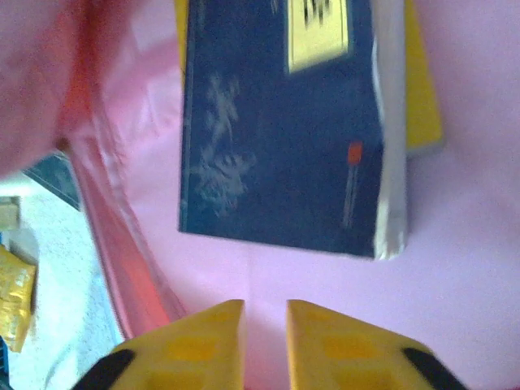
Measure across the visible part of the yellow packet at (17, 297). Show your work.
Actual size: about 13.8 cm
Opposite edges: (17, 257), (17, 351)
Apparent size = 351 - 257 = 94 px
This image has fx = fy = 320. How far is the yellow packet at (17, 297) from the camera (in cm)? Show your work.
Distance from the camera = focal length * actual size / apparent size = 320 * 13.8 / 94 = 47.0 cm
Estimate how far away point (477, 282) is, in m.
0.138
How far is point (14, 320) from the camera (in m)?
0.464
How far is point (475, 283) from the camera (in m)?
0.139
